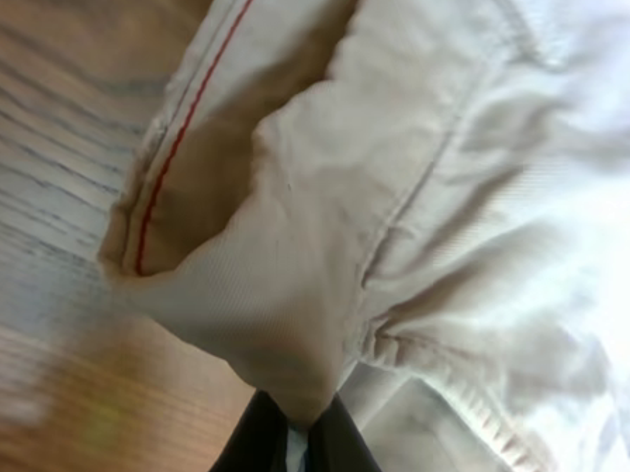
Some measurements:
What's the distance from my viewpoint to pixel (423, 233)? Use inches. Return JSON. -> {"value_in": 6.5}
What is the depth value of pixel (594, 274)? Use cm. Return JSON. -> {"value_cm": 19.0}
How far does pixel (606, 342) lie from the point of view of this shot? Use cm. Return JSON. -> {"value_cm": 20.9}
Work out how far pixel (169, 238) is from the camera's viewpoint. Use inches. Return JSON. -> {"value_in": 5.8}
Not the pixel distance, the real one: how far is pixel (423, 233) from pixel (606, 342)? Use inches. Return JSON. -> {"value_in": 4.5}
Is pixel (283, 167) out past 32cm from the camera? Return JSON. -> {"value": false}
